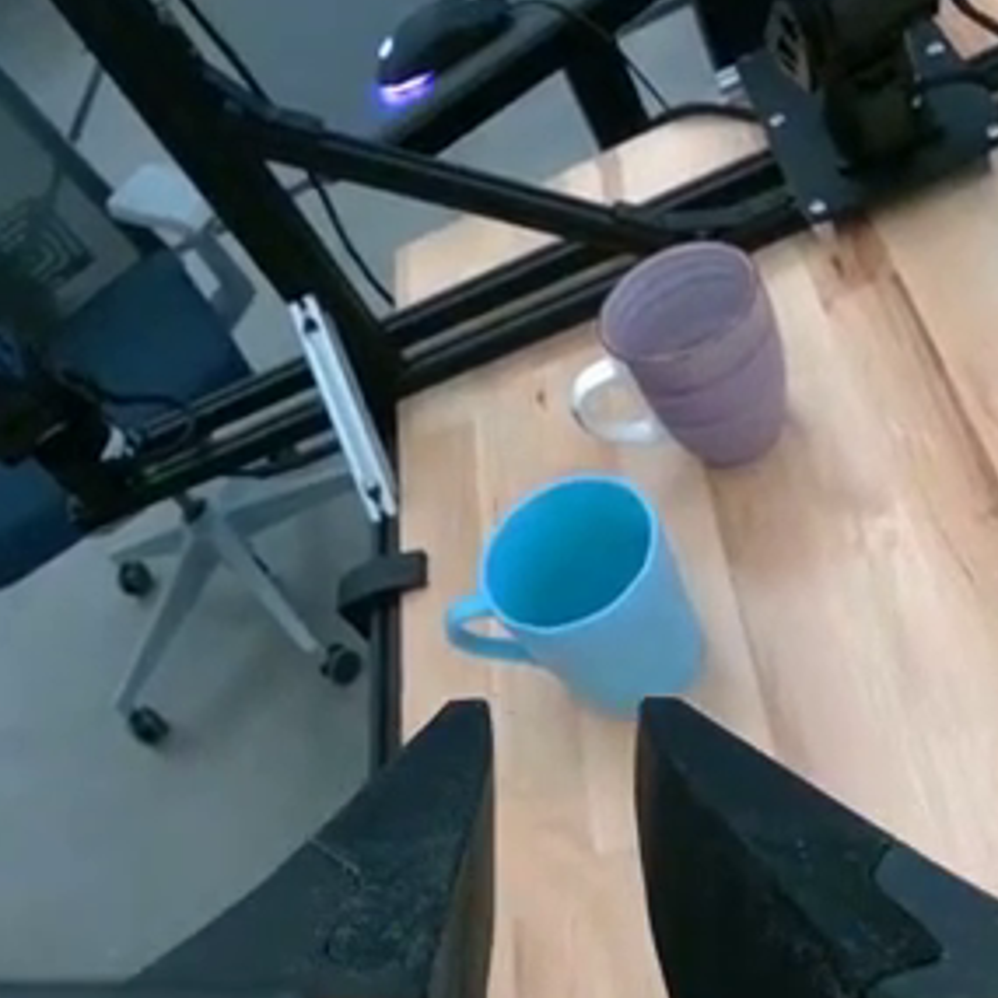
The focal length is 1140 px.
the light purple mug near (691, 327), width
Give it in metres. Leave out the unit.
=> 0.097
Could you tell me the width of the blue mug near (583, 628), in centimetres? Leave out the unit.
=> 11.0
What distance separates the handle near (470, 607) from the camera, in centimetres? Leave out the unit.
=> 54.6
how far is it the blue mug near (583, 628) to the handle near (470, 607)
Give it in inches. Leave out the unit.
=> 2.6
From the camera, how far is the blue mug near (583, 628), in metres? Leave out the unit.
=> 0.501
